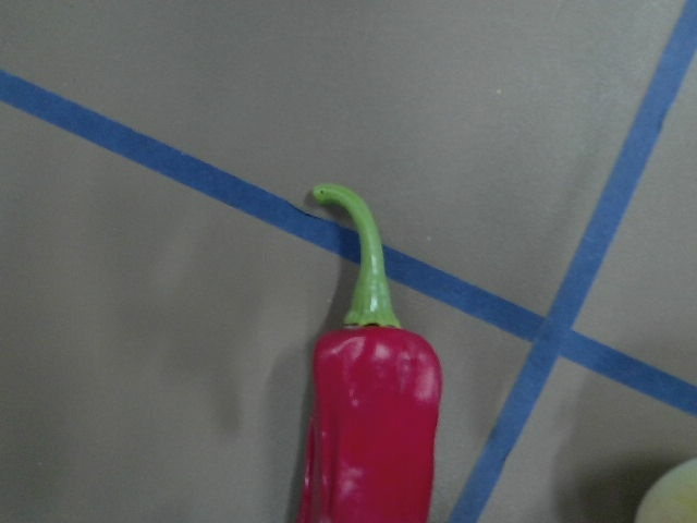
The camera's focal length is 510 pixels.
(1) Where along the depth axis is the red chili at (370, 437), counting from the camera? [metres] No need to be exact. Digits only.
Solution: 0.15
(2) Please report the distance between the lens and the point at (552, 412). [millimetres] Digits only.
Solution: 180
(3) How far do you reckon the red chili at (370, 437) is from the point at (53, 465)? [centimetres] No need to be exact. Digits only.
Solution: 12
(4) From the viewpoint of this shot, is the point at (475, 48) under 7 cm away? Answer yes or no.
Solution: no
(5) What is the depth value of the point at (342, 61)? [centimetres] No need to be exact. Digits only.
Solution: 17
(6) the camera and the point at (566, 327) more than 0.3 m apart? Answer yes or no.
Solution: no
